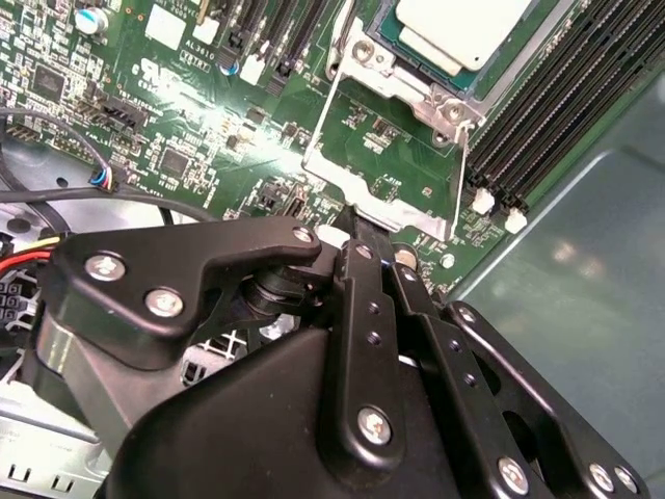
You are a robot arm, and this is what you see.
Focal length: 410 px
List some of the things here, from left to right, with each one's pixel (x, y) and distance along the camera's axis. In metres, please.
- black microchip: [47, 83]; 0.172 m
- black cable: [52, 218]; 0.185 m
- black cable: [58, 122]; 0.177 m
- silver cylindrical capacitor: [91, 21]; 0.152 m
- green motherboard: [144, 80]; 0.172 m
- black microchip: [175, 163]; 0.192 m
- black cable: [198, 214]; 0.197 m
- black expansion slot: [238, 41]; 0.152 m
- black microchip: [256, 115]; 0.180 m
- black microchip: [290, 130]; 0.183 m
- black expansion slot: [308, 24]; 0.160 m
- black memory slot: [490, 139]; 0.184 m
- black memory slot: [583, 78]; 0.172 m
- black memory slot: [596, 37]; 0.163 m
- black memory slot: [597, 87]; 0.173 m
- black expansion slot: [608, 48]; 0.165 m
- black memory slot: [630, 77]; 0.171 m

